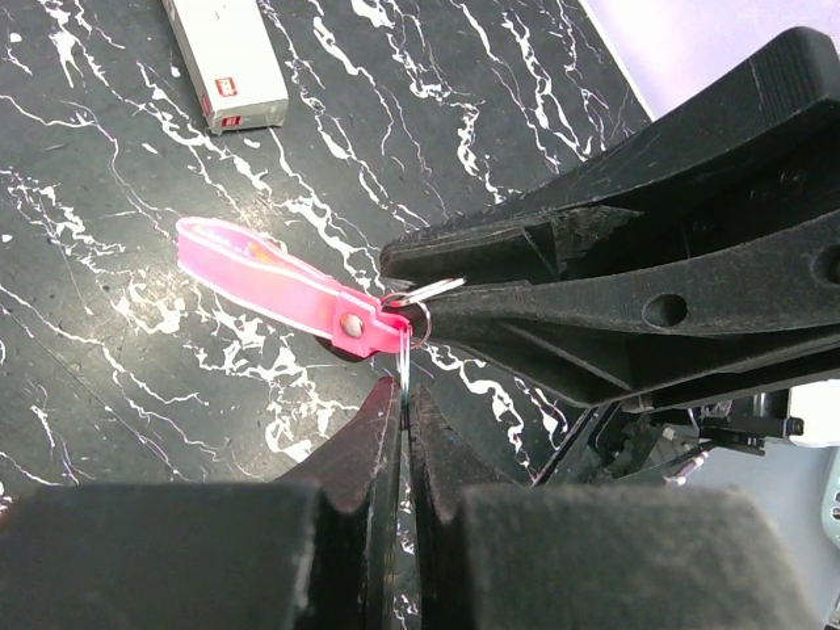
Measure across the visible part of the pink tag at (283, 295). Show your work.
True size ≈ 1.8 cm
Edge pixels: (271, 317), (302, 261)
Size in pixels = sqrt((302 - 271)^2 + (317 - 261)^2) = 64 px
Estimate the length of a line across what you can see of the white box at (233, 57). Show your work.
True size ≈ 5.9 cm
Edge pixels: (189, 74), (270, 44)
Size in pixels = sqrt((270 - 189)^2 + (74 - 44)^2) = 86 px
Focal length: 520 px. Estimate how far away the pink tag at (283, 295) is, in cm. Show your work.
Distance from the camera = focal length * true size / size in pixels = 520 * 1.8 / 64 = 14.6 cm
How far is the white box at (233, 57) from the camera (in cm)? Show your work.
Distance from the camera = focal length * true size / size in pixels = 520 * 5.9 / 86 = 35.7 cm
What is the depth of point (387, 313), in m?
0.153
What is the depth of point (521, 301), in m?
0.137
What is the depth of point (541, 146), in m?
0.506
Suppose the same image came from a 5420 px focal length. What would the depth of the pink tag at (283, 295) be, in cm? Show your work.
Distance from the camera = focal length * true size / size in pixels = 5420 * 1.8 / 64 = 152.4 cm
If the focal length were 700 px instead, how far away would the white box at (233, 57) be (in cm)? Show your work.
Distance from the camera = focal length * true size / size in pixels = 700 * 5.9 / 86 = 48.0 cm
